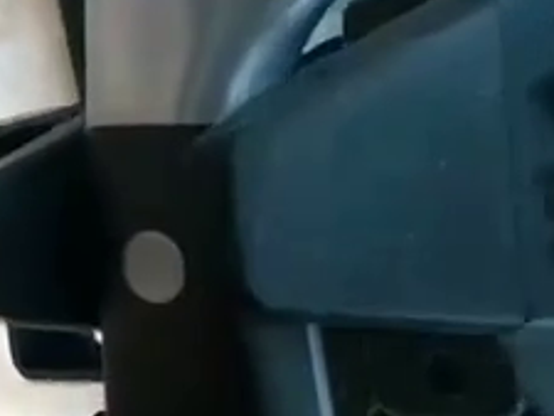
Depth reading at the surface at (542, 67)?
86 mm.
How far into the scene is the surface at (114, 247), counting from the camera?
71 mm.
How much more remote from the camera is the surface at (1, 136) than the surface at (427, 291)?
80 mm.
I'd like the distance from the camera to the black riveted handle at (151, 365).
70 mm.
